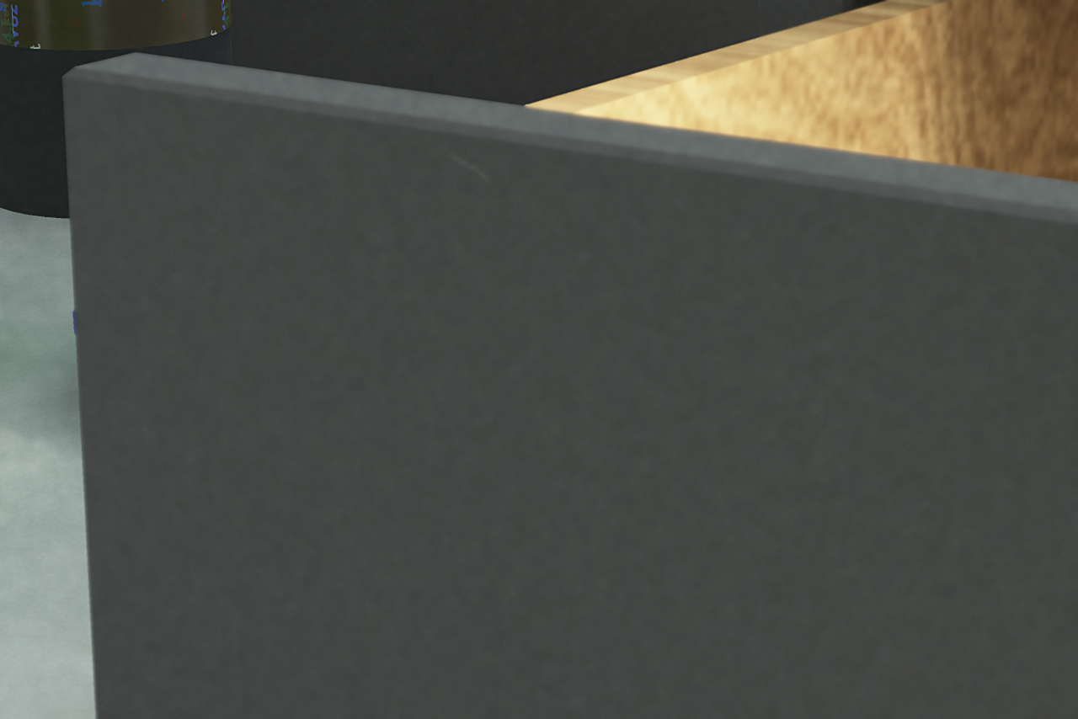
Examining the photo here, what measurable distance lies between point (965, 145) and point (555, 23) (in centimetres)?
64.5

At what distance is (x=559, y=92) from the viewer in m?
1.187

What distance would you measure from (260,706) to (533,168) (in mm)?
78

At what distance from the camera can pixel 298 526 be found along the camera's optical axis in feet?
1.274

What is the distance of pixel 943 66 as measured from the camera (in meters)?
0.534

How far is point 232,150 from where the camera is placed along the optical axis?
0.381m

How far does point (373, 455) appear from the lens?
0.379 m

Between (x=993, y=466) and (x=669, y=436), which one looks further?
(x=669, y=436)

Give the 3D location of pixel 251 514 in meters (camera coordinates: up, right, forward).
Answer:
(-0.017, -0.032, 0.392)

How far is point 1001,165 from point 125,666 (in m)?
0.198

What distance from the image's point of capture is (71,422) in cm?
66.8

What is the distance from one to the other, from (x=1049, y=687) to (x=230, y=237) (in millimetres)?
106

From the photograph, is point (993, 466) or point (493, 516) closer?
point (993, 466)

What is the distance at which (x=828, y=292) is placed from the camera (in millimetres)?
339

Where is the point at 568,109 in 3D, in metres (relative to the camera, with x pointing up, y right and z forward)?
(0.033, 0.004, 0.460)

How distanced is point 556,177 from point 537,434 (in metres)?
0.028

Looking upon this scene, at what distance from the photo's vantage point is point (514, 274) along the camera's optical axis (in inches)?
14.25

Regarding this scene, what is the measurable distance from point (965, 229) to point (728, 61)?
164 mm

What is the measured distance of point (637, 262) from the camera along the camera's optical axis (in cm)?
35.2

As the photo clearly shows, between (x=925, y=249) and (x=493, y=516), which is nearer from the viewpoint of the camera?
(x=925, y=249)

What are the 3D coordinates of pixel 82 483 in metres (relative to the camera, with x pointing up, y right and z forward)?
(-0.022, -0.082, 0.631)
